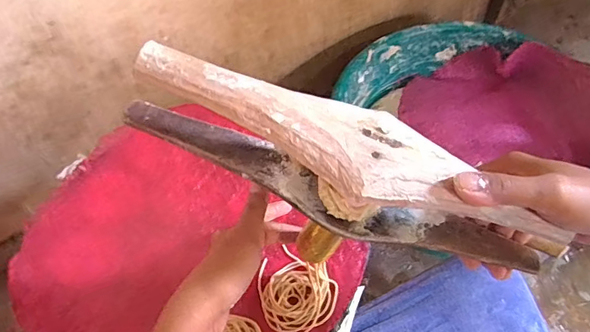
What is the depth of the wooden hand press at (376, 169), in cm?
31.7
